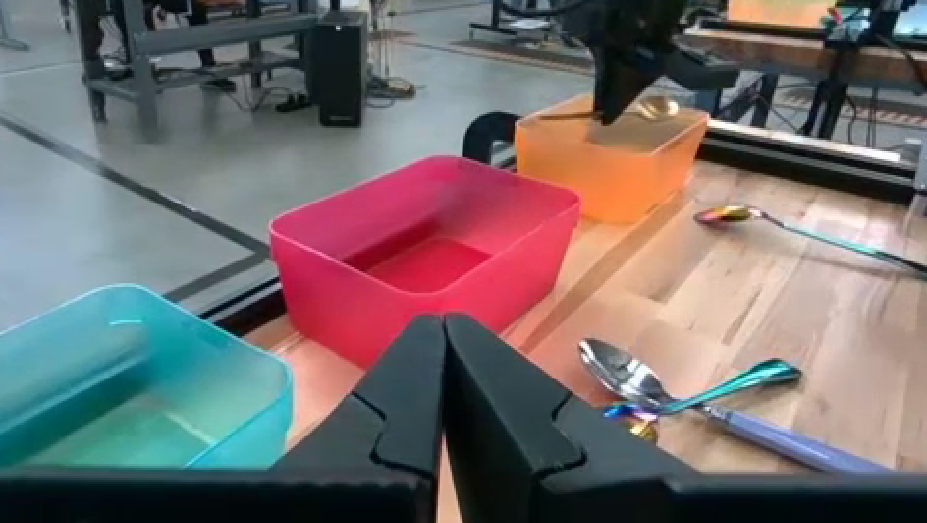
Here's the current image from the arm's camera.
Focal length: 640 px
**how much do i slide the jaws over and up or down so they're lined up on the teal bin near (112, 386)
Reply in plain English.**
Roughly 146 mm left and 121 mm down.

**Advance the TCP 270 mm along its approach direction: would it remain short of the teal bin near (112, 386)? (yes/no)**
No.

